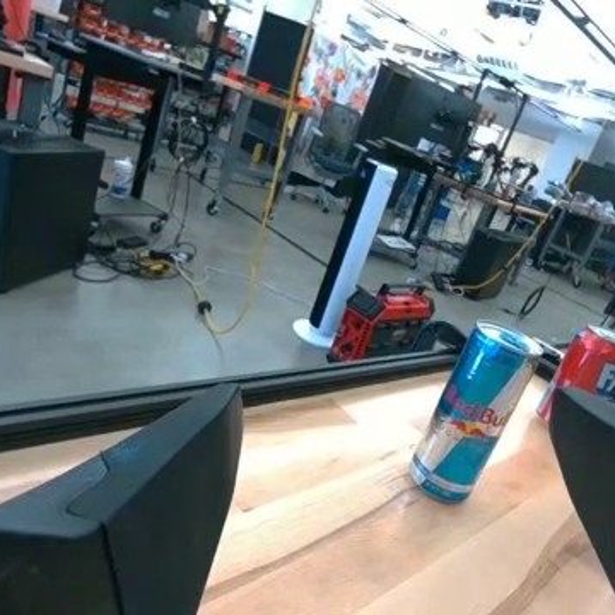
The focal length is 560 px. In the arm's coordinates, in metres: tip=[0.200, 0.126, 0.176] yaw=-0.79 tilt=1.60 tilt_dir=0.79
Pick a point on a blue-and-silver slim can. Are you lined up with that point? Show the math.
Blue-and-silver slim can: at (501, 356)
Where the gripper would land if lowered straight down: below the picture
Gap right in the picture: about 0.121 m
Gap up in the picture: about 0.253 m
Picture right, in the arm's axes = (cos(yaw), sin(yaw)) = (cos(-0.79), sin(-0.79)) = (0.704, -0.710)
Picture up, in the arm's axes = (-sin(yaw), cos(yaw)) = (0.710, 0.704)
Move = gap right * picture right + gap up * picture up = 0.121 * (0.704, -0.710) + 0.253 * (0.710, 0.704) = (0.265, 0.092) m
New position = tip + move = (0.200, 0.126) + (0.265, 0.092) = (0.465, 0.218) m
Distance to move = sqrt(0.265^2 + 0.092^2) = 0.281 m
Lined up (within 0.02 m)? 0.281 >= 0.02, so no
